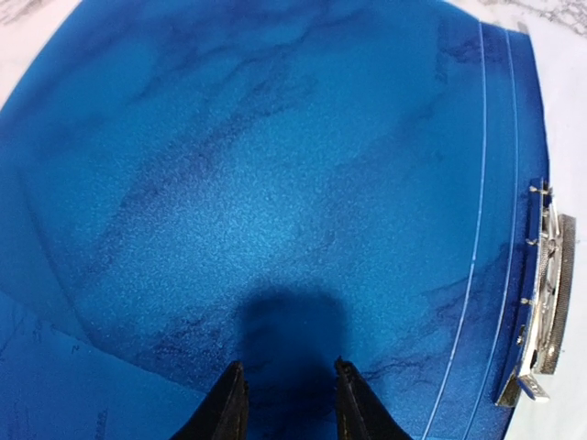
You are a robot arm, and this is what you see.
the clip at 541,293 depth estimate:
0.094 m.
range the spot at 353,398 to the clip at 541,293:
0.089 m.
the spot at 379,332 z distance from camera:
0.101 m.
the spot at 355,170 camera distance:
0.115 m.
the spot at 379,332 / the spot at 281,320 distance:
0.035 m.
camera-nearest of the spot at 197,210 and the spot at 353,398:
The spot at 353,398.
